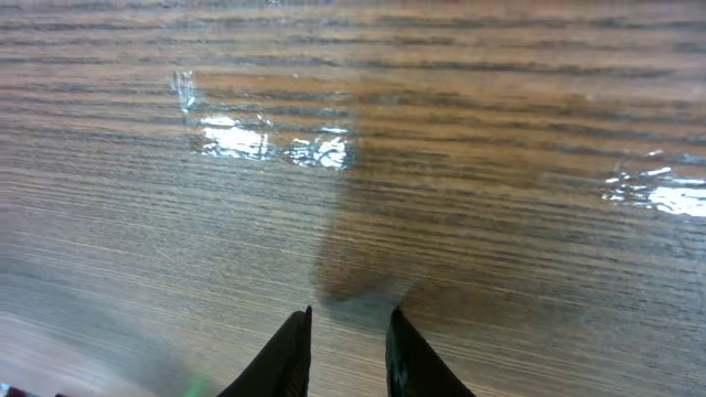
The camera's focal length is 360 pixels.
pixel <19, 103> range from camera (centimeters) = 7.9
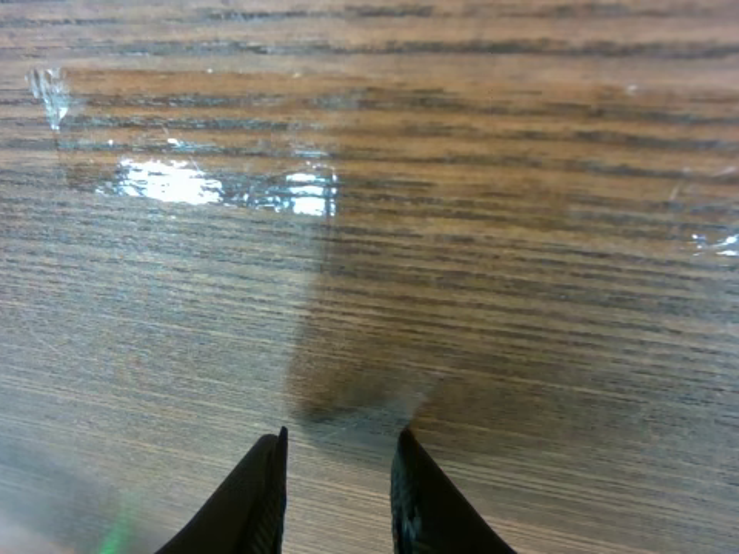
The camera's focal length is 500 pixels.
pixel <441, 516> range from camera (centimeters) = 6.4
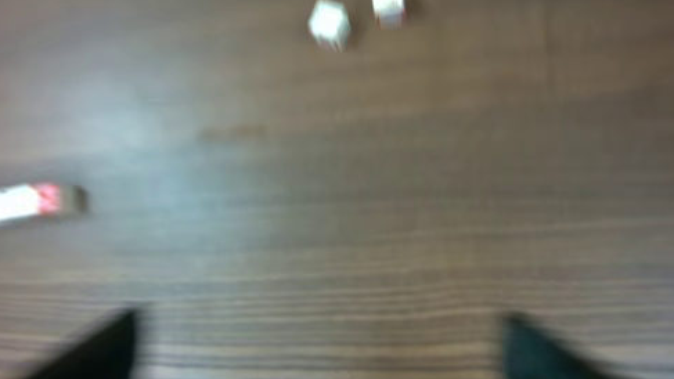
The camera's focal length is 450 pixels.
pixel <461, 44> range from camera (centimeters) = 44.8
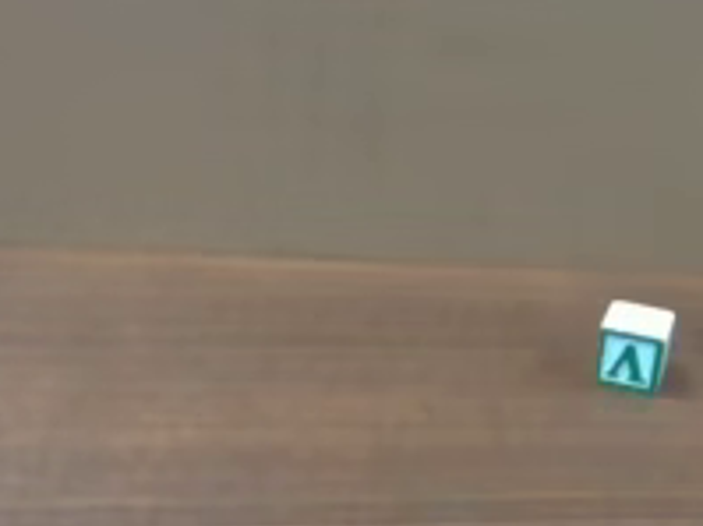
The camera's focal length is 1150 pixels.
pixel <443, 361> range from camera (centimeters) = 51.7
